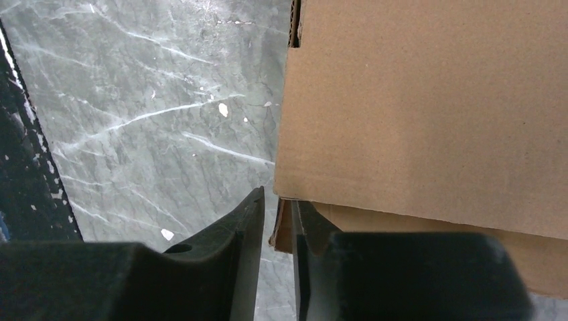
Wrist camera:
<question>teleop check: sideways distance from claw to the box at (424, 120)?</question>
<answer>5.7 cm right</answer>
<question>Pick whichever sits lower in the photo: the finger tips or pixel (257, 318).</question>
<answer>pixel (257, 318)</answer>
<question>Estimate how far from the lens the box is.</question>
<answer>10.8 cm</answer>
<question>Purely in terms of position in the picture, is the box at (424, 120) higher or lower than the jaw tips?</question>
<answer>higher</answer>
